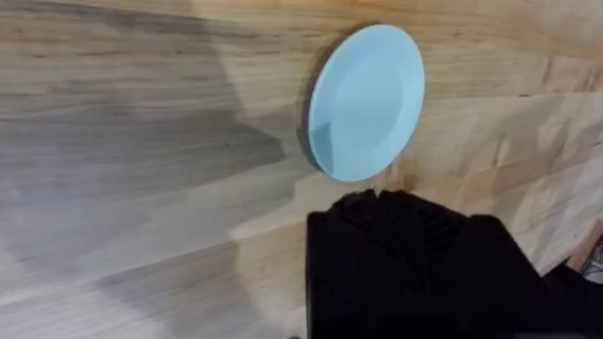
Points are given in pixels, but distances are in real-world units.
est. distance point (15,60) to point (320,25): 153 millimeters.
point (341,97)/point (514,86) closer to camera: Point (341,97).
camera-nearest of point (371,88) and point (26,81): Point (26,81).
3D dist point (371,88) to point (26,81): 198 millimeters.
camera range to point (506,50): 343 millimeters.
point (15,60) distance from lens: 136 millimeters.
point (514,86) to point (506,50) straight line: 57 millimeters.
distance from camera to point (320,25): 210 millimeters.
